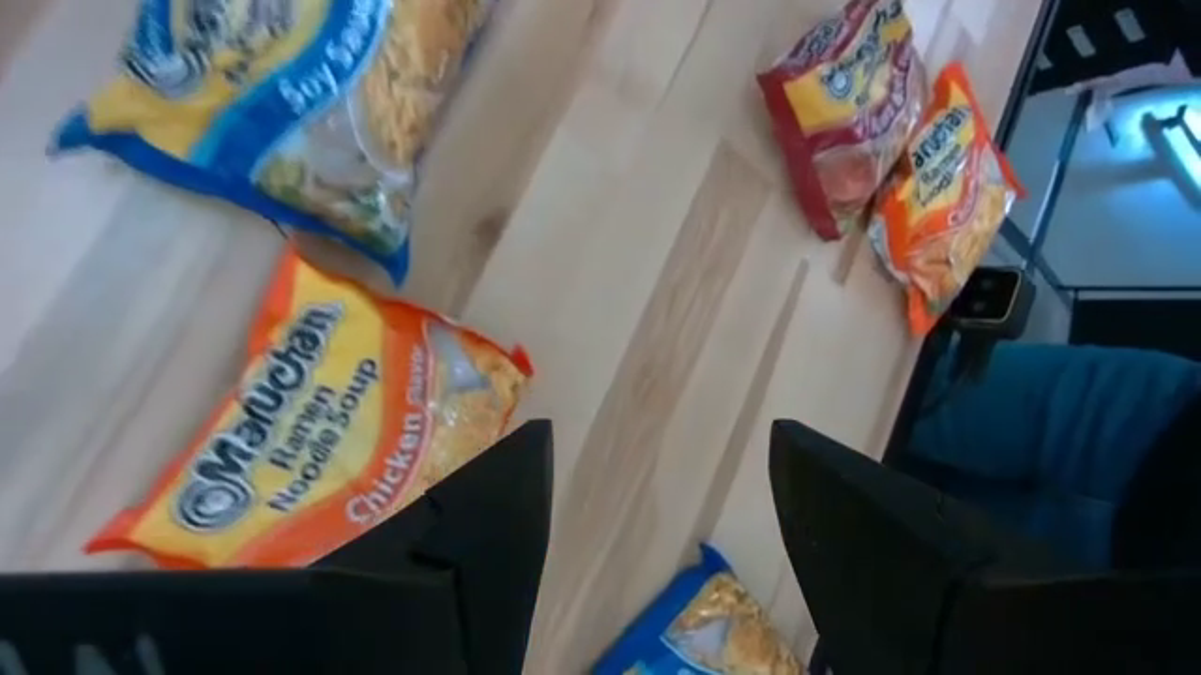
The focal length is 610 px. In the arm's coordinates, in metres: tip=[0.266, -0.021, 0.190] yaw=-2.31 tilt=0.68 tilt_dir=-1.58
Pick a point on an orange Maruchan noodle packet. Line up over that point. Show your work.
Orange Maruchan noodle packet: at (368, 402)
Where the gripper would land: (437, 420)
Gap right in the picture ≈ -0.026 m
Gap up in the picture ≈ 0.008 m
Picture right, in the arm's axes = (cos(yaw), sin(yaw)) = (cos(-2.31), sin(-2.31)) = (-0.674, -0.739)
Picture up, in the arm's axes = (-sin(yaw), cos(yaw)) = (0.739, -0.674)
Move = gap right * picture right + gap up * picture up = -0.026 * (-0.674, -0.739) + 0.008 * (0.739, -0.674) = (0.023, 0.014) m
New position = tip + move = (0.266, -0.021) + (0.023, 0.014) = (0.289, -0.007) m
Distance to move = sqrt(0.023^2 + 0.014^2) = 0.027 m
Already lined up (within 0.02 m)? 0.027 >= 0.02, so no
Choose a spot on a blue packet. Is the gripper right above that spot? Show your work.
Blue packet: at (269, 104)
Where the gripper would land: (437, 420)
Gap right in the picture ≈ -0.063 m
Gap up in the picture ≈ 0.109 m
Picture right, in the arm's axes = (cos(yaw), sin(yaw)) = (cos(-2.31), sin(-2.31)) = (-0.674, -0.739)
Picture up, in the arm's axes = (-sin(yaw), cos(yaw)) = (0.739, -0.674)
Move = gap right * picture right + gap up * picture up = -0.063 * (-0.674, -0.739) + 0.109 * (0.739, -0.674) = (0.123, -0.027) m
New position = tip + move = (0.266, -0.021) + (0.123, -0.027) = (0.389, -0.048) m
Distance to move = sqrt(0.123^2 + (-0.027)^2) = 0.126 m
Lined up (within 0.02 m)? 0.126 >= 0.02, so no
